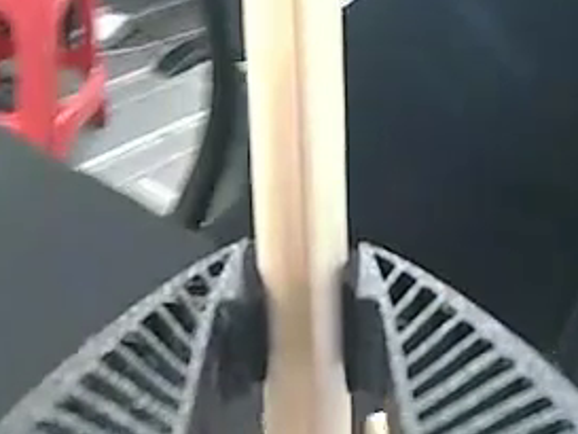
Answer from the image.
Q: Please determine whether the point at <443, 375> is closer to the camera than the point at <236, 117>.
A: Yep
Q: Depth estimate for the point at <64, 166>, please. Answer in mm.
A: About 567mm
Q: Which is farther away in this picture, the point at <113, 394> or the point at <511, 5>?
A: The point at <511, 5>
Q: Can you see whether the point at <37, 45> or the point at <106, 399> is farther from the camera?
A: The point at <37, 45>
Q: If you stretched a string from the point at <511, 5> straight to the point at <236, 117>, how long would it be? Answer in mm.
A: About 293mm
Q: I need the actual distance from the point at <37, 45> to the point at <64, 166>, not the on-screen one. Answer in mm.
A: About 1063mm
Q: Please determine how far apart the point at <443, 375> and the point at <106, 399> are. Answer in mm.
A: About 35mm
